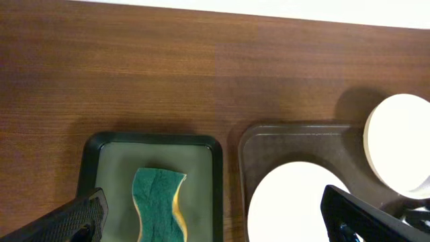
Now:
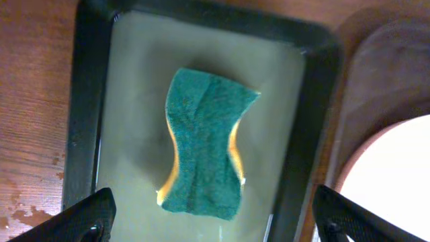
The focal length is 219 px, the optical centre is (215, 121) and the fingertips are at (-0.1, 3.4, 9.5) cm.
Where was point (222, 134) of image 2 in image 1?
[165, 201]
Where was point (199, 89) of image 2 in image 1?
[150, 177]
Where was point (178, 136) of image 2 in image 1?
[140, 207]
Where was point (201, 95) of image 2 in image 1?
[152, 180]
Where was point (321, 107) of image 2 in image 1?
[220, 175]
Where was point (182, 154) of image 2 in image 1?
[143, 219]
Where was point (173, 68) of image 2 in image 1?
[135, 169]
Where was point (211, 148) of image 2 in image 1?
[160, 211]
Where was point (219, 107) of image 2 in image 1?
[162, 185]
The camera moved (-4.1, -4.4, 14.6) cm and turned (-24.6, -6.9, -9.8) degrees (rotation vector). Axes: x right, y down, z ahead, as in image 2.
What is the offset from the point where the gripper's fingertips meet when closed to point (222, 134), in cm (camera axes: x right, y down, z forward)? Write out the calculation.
Same point in image 1: (165, 201)
Lens distortion: small
Without the rotation = (165, 201) rotated by (24.6, 6.9, 9.8) degrees = (190, 97)
Parallax in y = 97 − 134 = -37 px
Pixels from centre = 97 − 121 = -24 px
Depth = (focal length × move down − pixels from centre × move ahead) / parallax = (219 × (-4.4) − (-24) × 14.6) / (-37) = (-963.6 − (-350.4)) / (-37) = -613.2 / (-37) = 16.6 cm
Right of the camera = (x − centre x) × depth / focal length = (222 − 215) × 16.6 / 219 = 0.5 cm
Down from the camera = (y − centre y) × depth / focal length = (134 − 121) × 16.6 / 219 = 1.0 cm
Offset = (right, down, depth) − fingertips = (0.5, 1.0, 16.6) − (-0.1, 3.4, 9.5) = (0.6, -2.4, 7.1) cm
Between the fingers? no
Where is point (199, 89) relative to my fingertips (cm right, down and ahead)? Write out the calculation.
Same point in image 1: (150, 177)
Lens distortion: small
Without the rotation = (150, 177) rotated by (24.6, 6.9, 9.8) degrees = (178, 72)
Parallax in x = 178 − 199 = -21 px
Pixels from centre = 178 − 215 = -37 px
Depth = (focal length × move right − pixels from centre × move ahead) / parallax = (219 × (-4.1) − (-37) × 14.6) / (-21) = (-897.9 − (-540.2)) / (-21) = -357.7 / (-21) = 17.0 cm
Right of the camera = (x − centre x) × depth / focal length = (199 − 215) × 17.0 / 219 = -1.2 cm
Down from the camera = (y − centre y) × depth / focal length = (89 − 121) × 17.0 / 219 = -2.5 cm
Offset = (right, down, depth) − fingertips = (-1.2, -2.5, 17.0) − (-0.1, 3.4, 9.5) = (-1.1, -5.9, 7.5) cm
Between the fingers? no
